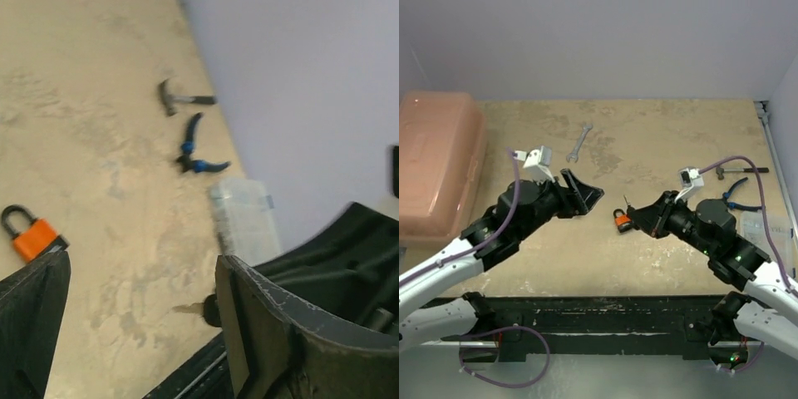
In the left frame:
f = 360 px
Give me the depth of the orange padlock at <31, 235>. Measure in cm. 34 cm
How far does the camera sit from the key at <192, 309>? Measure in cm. 52 cm
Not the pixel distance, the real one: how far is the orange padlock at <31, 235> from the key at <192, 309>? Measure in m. 0.26 m
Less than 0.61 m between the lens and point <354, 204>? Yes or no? Yes
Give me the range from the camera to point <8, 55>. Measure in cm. 41 cm
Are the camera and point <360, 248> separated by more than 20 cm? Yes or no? Yes
